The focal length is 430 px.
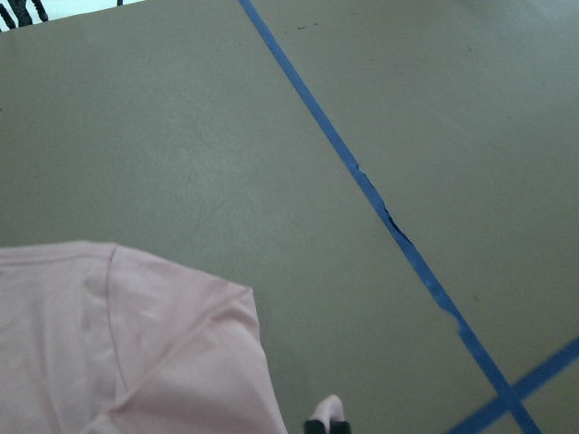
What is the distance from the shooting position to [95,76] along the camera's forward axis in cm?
32.9

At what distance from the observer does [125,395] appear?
0.754 feet

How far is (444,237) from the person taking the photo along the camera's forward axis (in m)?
0.30

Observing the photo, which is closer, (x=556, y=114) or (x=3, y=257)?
(x=3, y=257)

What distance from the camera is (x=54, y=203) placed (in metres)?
0.28

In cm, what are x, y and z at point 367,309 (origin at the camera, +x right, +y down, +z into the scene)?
(4.9, 5.9, 26.9)

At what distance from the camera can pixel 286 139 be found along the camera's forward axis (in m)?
0.32

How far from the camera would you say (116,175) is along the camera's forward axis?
29.2cm

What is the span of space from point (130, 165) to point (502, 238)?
26.9cm

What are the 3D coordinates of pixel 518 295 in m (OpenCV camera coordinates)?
(0.154, 0.053, 0.287)

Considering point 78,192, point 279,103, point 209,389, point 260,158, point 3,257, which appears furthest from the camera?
point 279,103

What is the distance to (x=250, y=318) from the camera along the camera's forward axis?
0.842ft

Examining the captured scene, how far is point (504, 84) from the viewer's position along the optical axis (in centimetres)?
38.2

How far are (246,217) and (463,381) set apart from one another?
0.17 m

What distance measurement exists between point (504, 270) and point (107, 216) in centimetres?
27.0

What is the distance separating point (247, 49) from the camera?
1.190 feet

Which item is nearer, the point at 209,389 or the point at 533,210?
the point at 209,389

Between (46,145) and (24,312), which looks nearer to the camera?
(24,312)

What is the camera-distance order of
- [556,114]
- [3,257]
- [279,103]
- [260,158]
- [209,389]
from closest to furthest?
[209,389], [3,257], [260,158], [279,103], [556,114]

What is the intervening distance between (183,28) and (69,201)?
0.597 ft

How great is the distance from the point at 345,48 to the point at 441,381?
0.919ft

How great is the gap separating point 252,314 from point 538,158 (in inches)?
10.41

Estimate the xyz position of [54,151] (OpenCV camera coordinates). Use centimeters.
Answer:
(-16.2, -4.5, 29.4)
